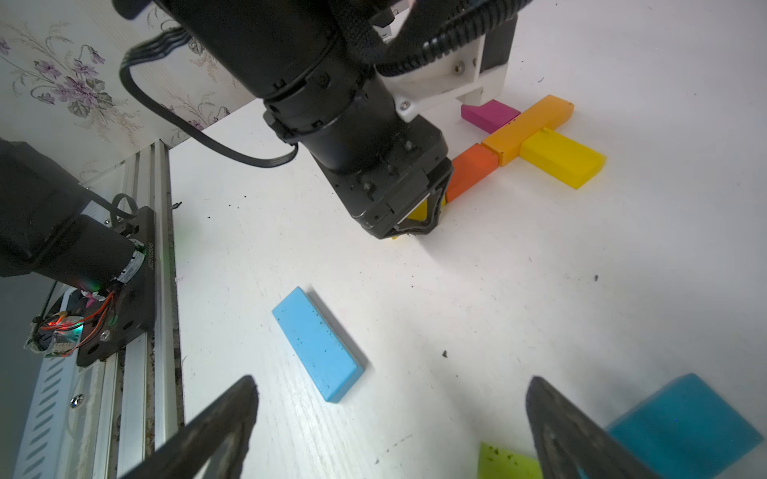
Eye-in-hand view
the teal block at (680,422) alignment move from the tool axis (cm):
right by 14.1; down by 4.4
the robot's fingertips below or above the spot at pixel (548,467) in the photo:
above
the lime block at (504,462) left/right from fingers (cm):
right by 5.9
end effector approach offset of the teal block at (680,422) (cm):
1.7
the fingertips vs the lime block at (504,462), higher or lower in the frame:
higher
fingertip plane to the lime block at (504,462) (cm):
1.2
